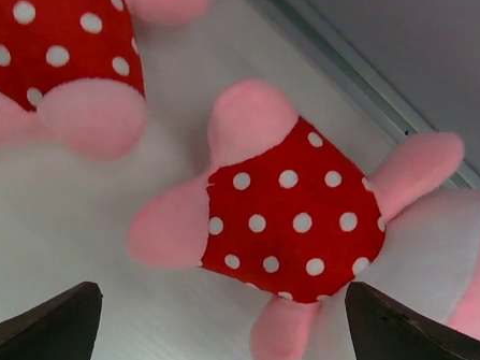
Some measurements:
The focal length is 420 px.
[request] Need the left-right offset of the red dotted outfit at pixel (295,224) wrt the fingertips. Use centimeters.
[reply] From here, 3.0 centimeters to the right.
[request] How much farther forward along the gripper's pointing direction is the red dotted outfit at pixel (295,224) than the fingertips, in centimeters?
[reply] Still 3.5 centimeters.
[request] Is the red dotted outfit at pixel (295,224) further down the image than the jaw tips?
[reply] No.
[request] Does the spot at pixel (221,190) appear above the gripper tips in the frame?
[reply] Yes.
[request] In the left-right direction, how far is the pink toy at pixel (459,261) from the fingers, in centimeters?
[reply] 9.0 centimeters to the right, approximately.
